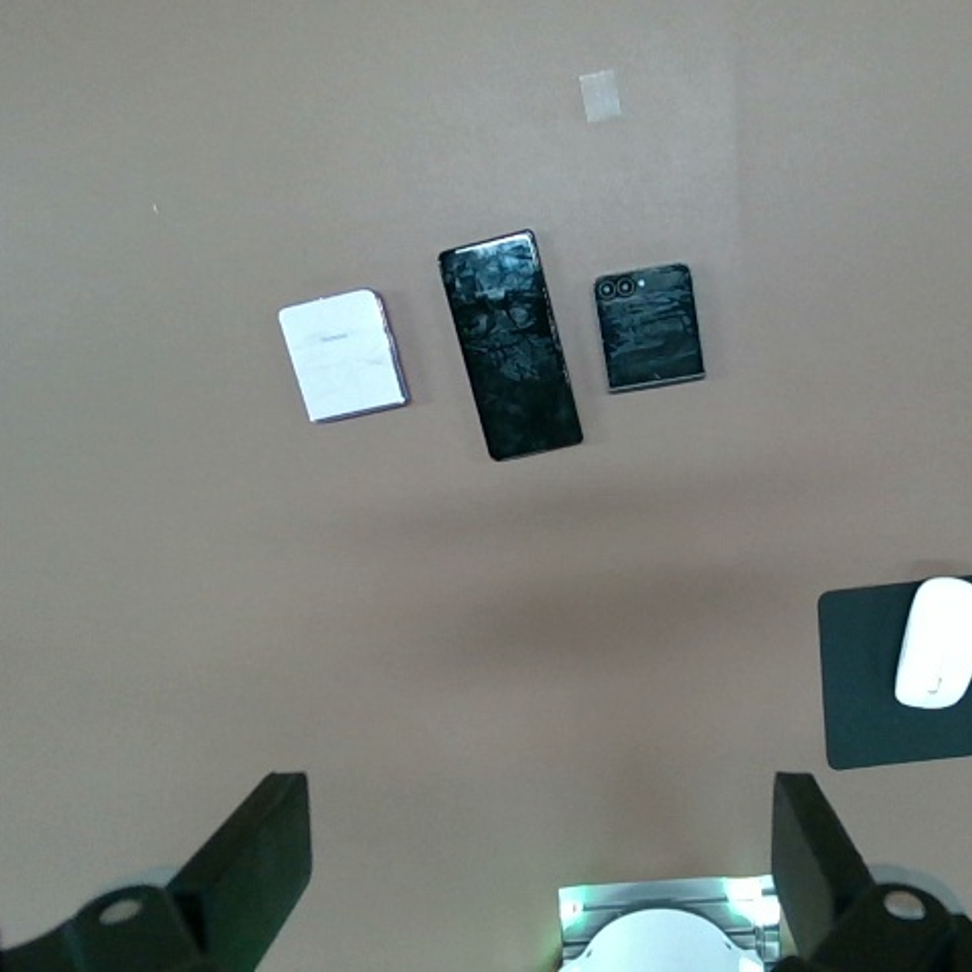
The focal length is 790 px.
If a robot asked for the item further right, in the camera's view, chose wrongly, which did it take, the phone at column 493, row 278 or the white mouse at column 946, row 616?
the phone

If the white mouse were pushed straight away from the phone, which way would it move from the camera's view, right or left?
right

Viewed upside down, would the white mouse look higher in the photo than the phone?
yes

